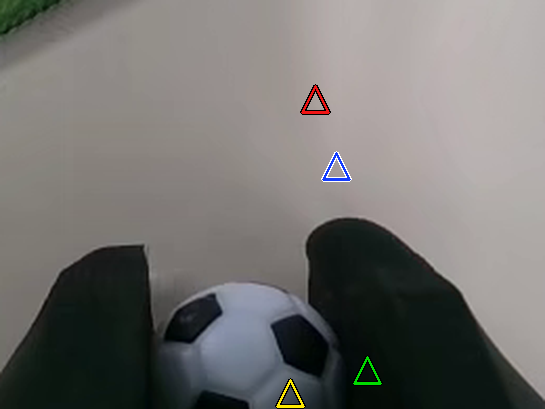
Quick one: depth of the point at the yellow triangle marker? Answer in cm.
7.9 centimetres
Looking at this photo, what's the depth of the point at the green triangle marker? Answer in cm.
7.6 centimetres
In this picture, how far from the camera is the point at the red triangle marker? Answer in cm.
12.2 centimetres
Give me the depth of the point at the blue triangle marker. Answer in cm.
11.7 centimetres
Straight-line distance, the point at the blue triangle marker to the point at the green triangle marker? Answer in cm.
4.6 centimetres
